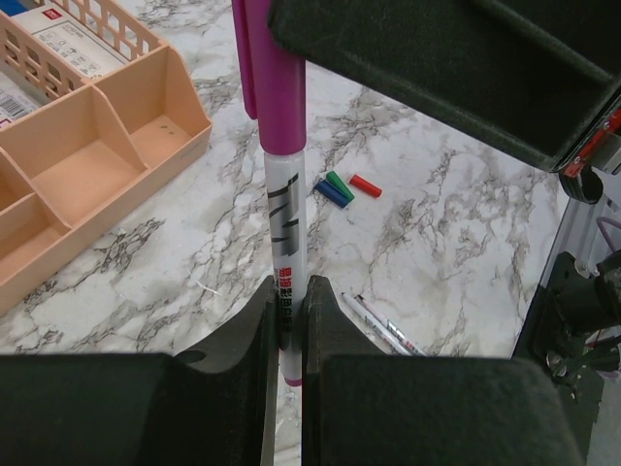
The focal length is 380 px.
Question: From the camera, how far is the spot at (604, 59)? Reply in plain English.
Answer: In camera coordinates, the spot at (604, 59) has a depth of 8.6cm.

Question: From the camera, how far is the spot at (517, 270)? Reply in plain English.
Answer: In camera coordinates, the spot at (517, 270) has a depth of 51.5cm.

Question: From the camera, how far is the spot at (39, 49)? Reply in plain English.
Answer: In camera coordinates, the spot at (39, 49) has a depth of 28.8cm.

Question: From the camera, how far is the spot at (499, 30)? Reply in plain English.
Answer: In camera coordinates, the spot at (499, 30) has a depth of 8.0cm.

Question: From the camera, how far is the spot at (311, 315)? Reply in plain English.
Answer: In camera coordinates, the spot at (311, 315) has a depth of 10.2cm.

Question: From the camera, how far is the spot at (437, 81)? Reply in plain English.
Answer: In camera coordinates, the spot at (437, 81) has a depth of 8.2cm.

